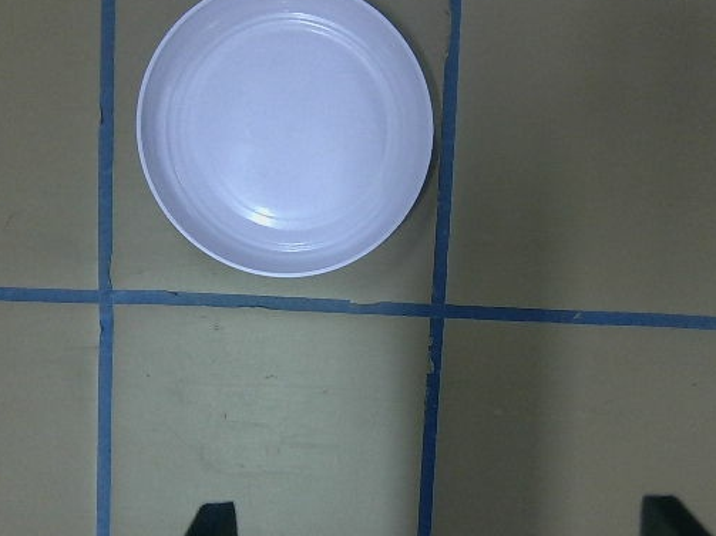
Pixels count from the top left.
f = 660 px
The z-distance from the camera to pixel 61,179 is 487 millimetres.
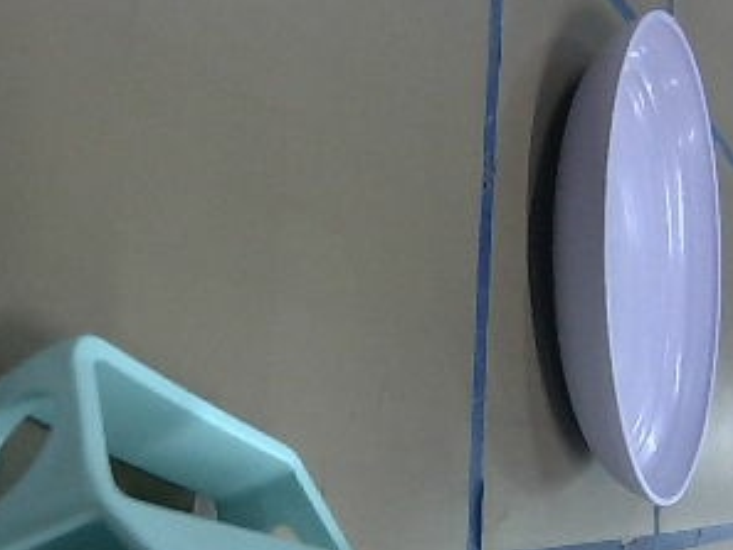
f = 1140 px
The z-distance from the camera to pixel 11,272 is 182 millimetres.
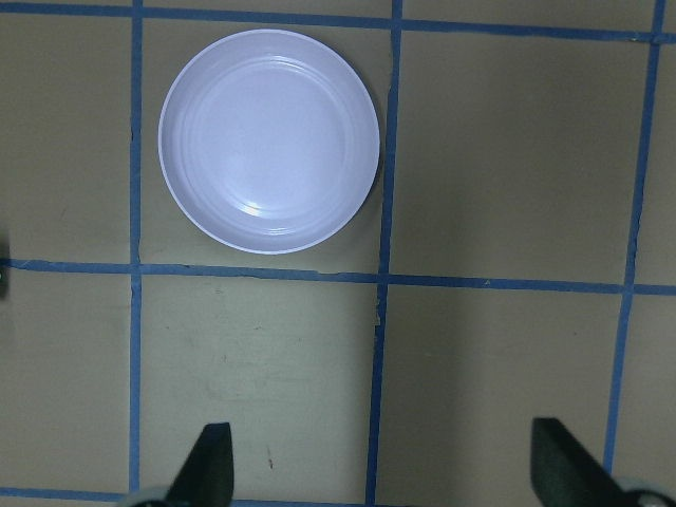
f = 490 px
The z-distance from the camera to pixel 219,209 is 467 millimetres.
